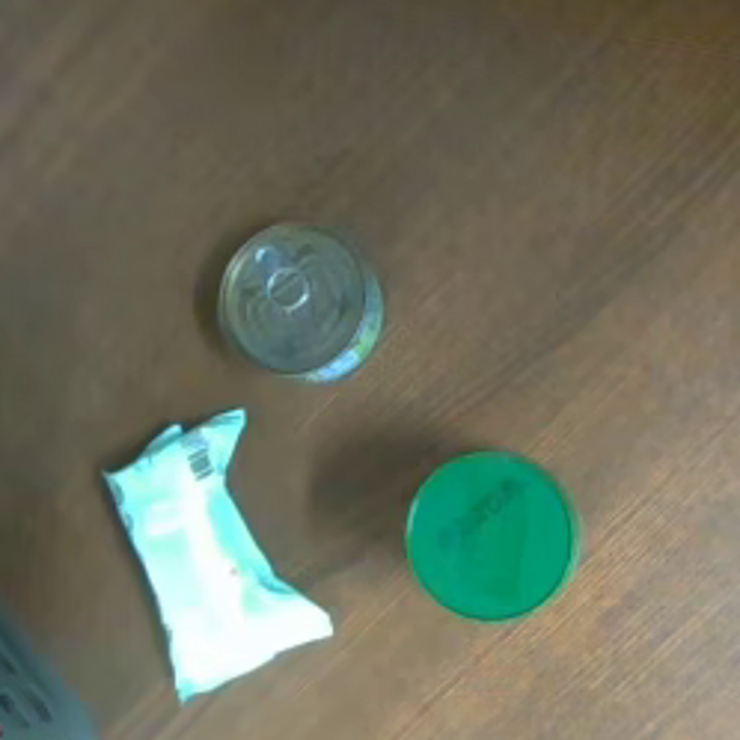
Toward which side of the frame must the green-lidded jar at (494, 530) be moved to get to the pale mint packet at (236, 616)? Say left or right.
Answer: left
Is the green-lidded jar at (494, 530) less than 10 cm wide from edge to edge? (yes/no)
Answer: yes
